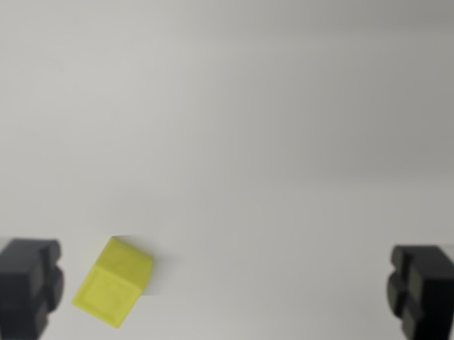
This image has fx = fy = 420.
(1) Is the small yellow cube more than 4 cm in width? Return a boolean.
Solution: True
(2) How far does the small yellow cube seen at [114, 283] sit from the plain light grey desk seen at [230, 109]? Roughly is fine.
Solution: 21 cm
